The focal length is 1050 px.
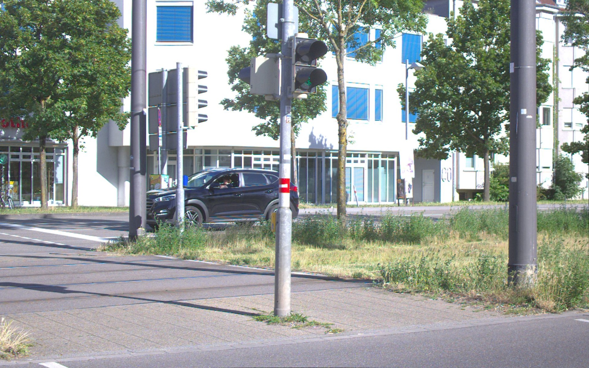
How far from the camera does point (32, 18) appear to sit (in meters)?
33.9

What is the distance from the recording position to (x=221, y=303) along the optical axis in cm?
1168

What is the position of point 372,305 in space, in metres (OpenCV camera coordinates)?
(0.91, 1.40, 11.83)

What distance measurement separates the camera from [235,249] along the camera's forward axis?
62.7ft

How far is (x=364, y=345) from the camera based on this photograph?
9.23 m

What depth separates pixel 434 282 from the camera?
42.3 feet

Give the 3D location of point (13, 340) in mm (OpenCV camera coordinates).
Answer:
(-2353, 1341, 8857)

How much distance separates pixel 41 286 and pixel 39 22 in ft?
73.3

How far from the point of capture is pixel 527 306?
11.7m

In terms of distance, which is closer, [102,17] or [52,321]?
[52,321]

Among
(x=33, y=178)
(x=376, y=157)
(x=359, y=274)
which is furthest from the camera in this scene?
(x=376, y=157)

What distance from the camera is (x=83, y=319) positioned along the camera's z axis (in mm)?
10347

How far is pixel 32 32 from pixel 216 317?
25.6 meters

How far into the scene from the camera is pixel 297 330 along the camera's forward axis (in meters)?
9.98

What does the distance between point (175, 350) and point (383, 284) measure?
16.8 feet

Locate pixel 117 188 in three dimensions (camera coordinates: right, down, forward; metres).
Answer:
(-8.74, 0.38, 52.55)

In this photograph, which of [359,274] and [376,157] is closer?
[359,274]

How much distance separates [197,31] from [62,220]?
21373mm

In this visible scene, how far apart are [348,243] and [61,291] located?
866 centimetres

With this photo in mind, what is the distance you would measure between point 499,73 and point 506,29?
9.85 feet

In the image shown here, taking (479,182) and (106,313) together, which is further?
(479,182)

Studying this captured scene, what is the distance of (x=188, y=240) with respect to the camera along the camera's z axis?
1902cm

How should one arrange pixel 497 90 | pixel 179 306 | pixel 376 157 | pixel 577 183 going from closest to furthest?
pixel 179 306 → pixel 497 90 → pixel 376 157 → pixel 577 183
